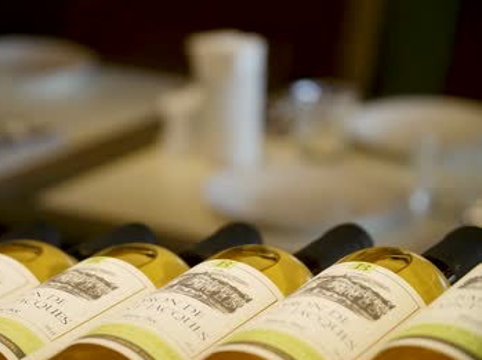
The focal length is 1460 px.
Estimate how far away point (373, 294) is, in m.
1.088
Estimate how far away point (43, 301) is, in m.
1.115
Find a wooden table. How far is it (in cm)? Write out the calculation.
Position in the image: (187, 202)
Edge pixels: (42, 193), (452, 222)
Size in the image = √((452 − 42)² + (222 − 193)²) = 411 px
Physical size ≈ 64.3 cm
Depth = focal length × physical size ÷ size in the image = 1460 × 64.3 ÷ 411 = 228.4 cm
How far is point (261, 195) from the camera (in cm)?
229.8
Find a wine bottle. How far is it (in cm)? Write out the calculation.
Position in the image: (113, 236)
Edge pixels: (66, 251), (151, 231)
Size in the image = √((151 − 66)² + (251 − 231)²) = 87 px
Physical size ≈ 7.5 cm
Depth = focal length × physical size ÷ size in the image = 1460 × 7.5 ÷ 87 = 125.9 cm
